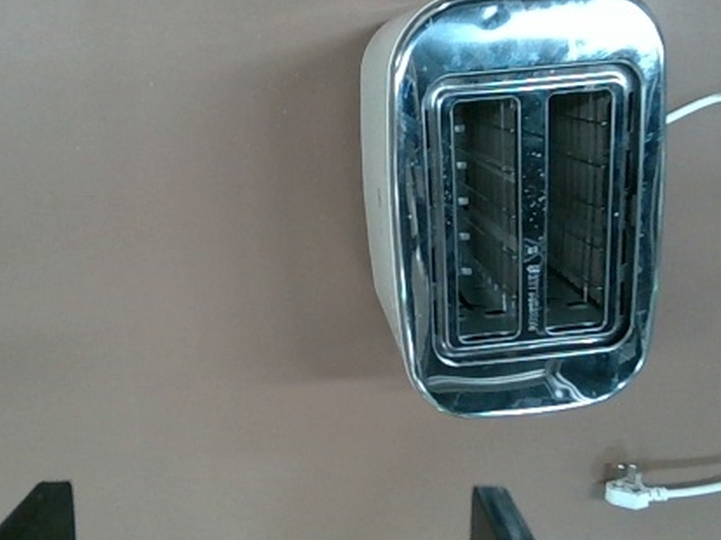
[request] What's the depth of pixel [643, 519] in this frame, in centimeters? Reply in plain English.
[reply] The z-distance from the camera to pixel [643, 519] is 67.2 cm.
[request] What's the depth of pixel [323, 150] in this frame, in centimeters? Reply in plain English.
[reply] The z-distance from the camera to pixel [323, 150] is 53.2 cm.
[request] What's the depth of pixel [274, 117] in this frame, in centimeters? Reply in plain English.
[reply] The z-distance from the camera to pixel [274, 117] is 52.0 cm.
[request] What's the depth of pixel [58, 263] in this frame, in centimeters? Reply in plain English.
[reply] The z-distance from the camera to pixel [58, 263] is 53.5 cm.
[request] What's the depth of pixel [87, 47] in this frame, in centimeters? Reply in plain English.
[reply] The z-distance from the camera to pixel [87, 47] is 49.0 cm.
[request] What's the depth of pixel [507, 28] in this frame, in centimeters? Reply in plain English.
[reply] The z-distance from the camera to pixel [507, 28] is 34.9 cm.
